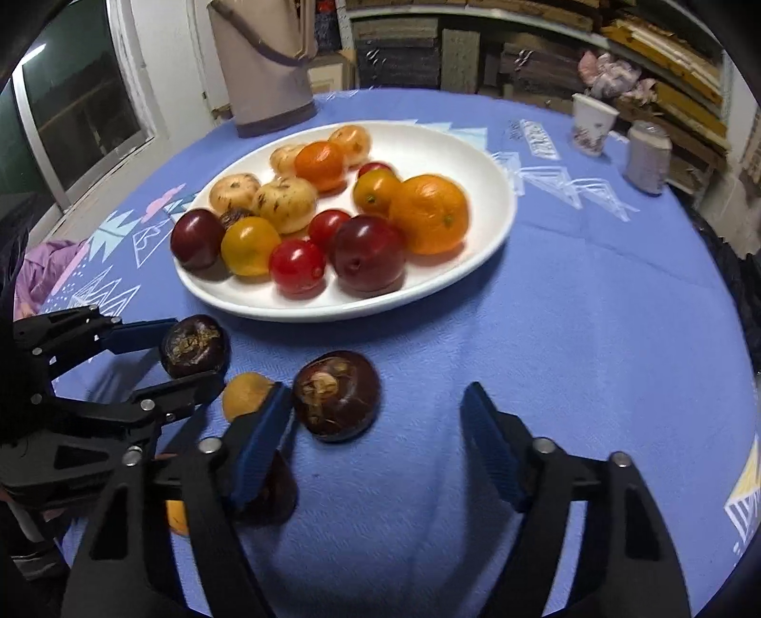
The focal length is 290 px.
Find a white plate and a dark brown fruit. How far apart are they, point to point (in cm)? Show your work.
White plate: at (413, 149), depth ≈ 25.4 cm
Dark brown fruit: at (336, 391), depth ≈ 11.6 cm
Gap in the image plane ≈ 20.1 cm
Depth gap = 25.4 - 11.6 = 13.8 cm
Total distance = √(gap in the image plane² + depth gap²) = √(20.1² + 13.8²) = 24.4 cm
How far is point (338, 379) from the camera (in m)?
0.12
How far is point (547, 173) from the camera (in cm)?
25.3
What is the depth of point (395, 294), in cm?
12.3
